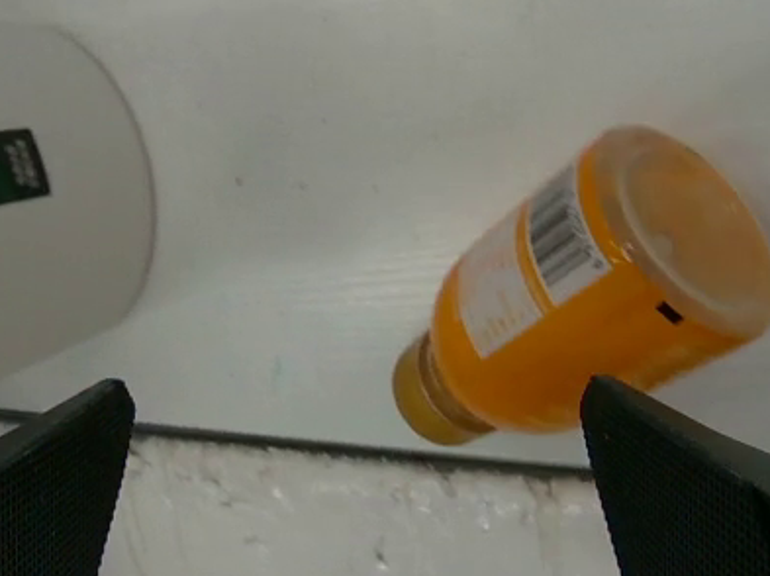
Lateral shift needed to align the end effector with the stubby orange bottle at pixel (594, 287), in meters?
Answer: 0.054 m to the right
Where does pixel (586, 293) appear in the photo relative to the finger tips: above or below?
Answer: above
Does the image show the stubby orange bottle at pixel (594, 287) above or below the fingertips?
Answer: above
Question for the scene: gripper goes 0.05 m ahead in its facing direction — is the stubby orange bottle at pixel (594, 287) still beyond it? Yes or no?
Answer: no
